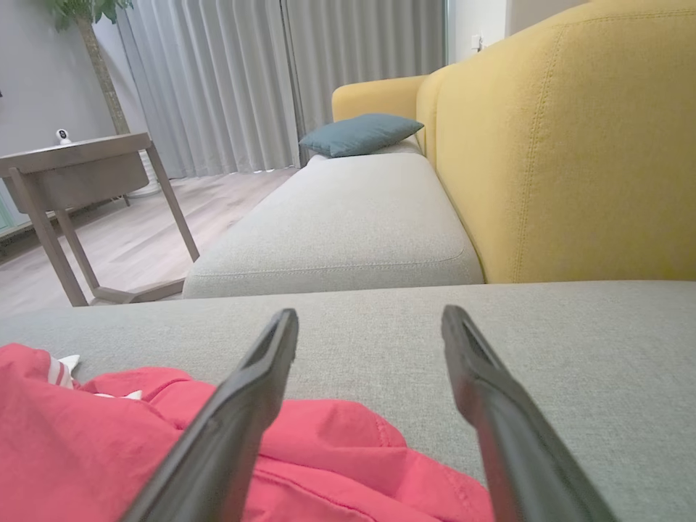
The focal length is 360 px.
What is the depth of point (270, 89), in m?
3.41
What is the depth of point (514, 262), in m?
0.56
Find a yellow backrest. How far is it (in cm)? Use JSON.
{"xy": [594, 120], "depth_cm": 42.8}
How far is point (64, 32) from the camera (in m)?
2.68
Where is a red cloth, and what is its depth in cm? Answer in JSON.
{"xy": [65, 448], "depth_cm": 20.9}
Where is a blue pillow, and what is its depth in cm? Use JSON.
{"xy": [352, 136], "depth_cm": 161.3}
